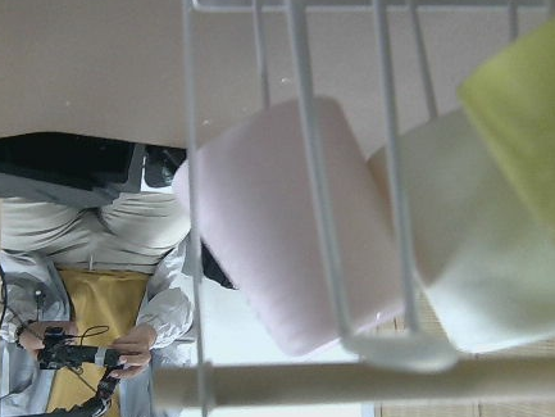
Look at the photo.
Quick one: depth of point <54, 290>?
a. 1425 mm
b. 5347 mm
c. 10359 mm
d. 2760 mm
a. 1425 mm
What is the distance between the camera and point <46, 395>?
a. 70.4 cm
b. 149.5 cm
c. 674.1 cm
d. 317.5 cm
b. 149.5 cm
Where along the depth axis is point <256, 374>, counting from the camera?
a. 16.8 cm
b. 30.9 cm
a. 16.8 cm
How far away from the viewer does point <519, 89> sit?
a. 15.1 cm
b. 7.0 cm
a. 15.1 cm
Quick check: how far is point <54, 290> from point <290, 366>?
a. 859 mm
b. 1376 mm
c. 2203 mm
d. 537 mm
b. 1376 mm
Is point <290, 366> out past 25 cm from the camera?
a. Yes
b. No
b. No
